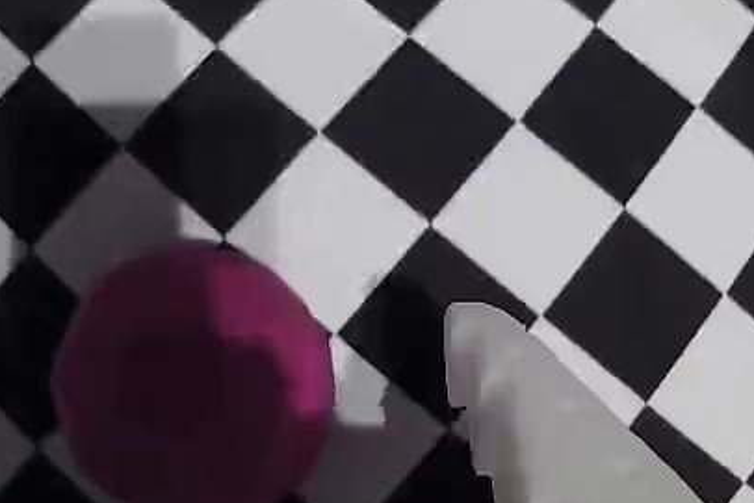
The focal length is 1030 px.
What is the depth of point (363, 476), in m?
0.13
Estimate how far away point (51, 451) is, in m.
0.13
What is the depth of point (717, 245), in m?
0.14
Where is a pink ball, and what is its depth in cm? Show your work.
Pixel: (192, 383)
Endpoints: (80, 307), (313, 466)
Apparent span = sqrt((313 - 80)**2 + (466 - 307)**2) = 282 px
Physical span ~ 3.2 cm
Distance from the camera = focal length * physical span / apparent span = 1030 * 3.2 / 282 = 11.7 cm
